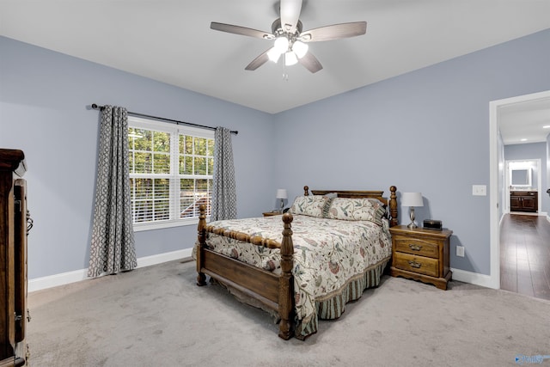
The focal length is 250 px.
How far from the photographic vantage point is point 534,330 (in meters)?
2.05

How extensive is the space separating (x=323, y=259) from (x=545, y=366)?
1548mm

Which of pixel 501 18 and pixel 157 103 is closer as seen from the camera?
pixel 501 18

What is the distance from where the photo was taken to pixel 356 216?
11.1 ft

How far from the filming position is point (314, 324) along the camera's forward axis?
79.8 inches

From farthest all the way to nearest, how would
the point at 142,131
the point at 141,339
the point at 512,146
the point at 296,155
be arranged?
the point at 512,146, the point at 296,155, the point at 142,131, the point at 141,339

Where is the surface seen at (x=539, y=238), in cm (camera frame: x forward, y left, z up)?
(522, -542, -113)

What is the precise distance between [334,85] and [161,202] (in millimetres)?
3269

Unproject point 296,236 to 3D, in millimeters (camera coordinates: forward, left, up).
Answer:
(2342, -194, -490)

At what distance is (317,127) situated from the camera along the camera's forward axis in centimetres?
472

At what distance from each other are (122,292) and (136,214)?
3.95 feet

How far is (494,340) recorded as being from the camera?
1927mm

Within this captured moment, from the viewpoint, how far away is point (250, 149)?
5105mm

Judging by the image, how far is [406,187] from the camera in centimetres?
360

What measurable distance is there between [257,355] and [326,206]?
236cm

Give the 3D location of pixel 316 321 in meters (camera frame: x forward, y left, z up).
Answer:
(2.03, -0.33, -1.09)

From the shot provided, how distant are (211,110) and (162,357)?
372 centimetres

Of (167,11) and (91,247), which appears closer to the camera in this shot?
(167,11)

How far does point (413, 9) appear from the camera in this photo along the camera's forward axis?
229 centimetres

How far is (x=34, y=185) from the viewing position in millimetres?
2875

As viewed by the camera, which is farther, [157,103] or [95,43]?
[157,103]

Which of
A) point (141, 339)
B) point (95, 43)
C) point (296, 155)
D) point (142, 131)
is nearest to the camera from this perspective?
point (141, 339)

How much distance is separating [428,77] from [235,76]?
104 inches
